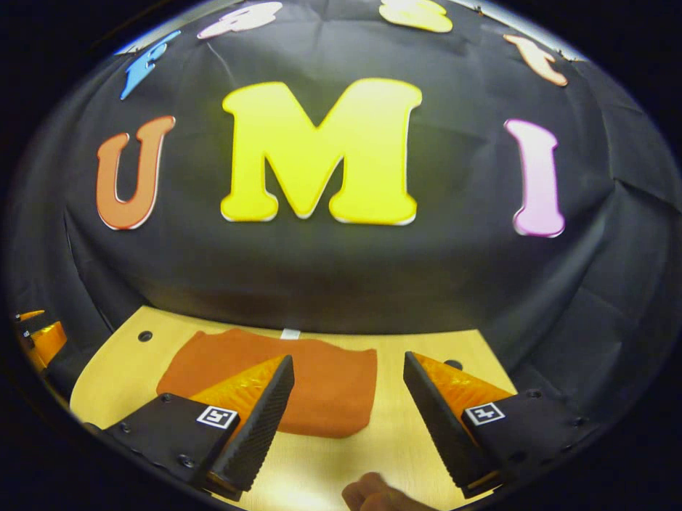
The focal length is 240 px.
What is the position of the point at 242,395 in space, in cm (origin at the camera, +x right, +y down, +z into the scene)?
(-4.6, 7.3, 8.2)

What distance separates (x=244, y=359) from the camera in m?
0.457

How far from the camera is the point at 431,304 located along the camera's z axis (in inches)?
20.90

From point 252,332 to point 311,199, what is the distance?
0.426m

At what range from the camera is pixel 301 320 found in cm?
55.8

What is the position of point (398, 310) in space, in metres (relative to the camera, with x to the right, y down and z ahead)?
(0.140, 0.152, 0.541)

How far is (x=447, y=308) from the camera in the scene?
1.778ft

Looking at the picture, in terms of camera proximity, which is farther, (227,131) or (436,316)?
(436,316)

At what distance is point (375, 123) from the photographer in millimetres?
351

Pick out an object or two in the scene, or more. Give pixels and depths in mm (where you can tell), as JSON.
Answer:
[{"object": "small white tag", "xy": [291, 333], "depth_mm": 584}, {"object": "table", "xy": [144, 334]}]

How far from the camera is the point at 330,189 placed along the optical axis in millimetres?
405

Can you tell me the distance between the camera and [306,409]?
344 mm

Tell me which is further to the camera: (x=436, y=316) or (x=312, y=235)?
(x=436, y=316)

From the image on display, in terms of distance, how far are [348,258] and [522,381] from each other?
85.6 centimetres

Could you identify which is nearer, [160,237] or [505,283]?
[160,237]

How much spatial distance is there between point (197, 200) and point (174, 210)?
5.6cm

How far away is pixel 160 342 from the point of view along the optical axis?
1.499ft

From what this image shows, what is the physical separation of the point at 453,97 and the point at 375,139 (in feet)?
0.679
